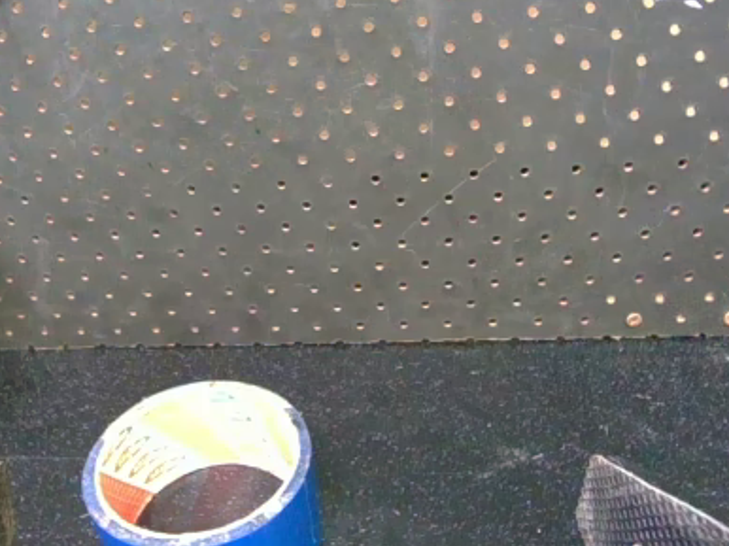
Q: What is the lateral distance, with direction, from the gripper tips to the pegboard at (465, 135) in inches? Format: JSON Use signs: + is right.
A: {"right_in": 3.2}
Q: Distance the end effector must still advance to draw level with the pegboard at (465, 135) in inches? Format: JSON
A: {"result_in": 9.4}
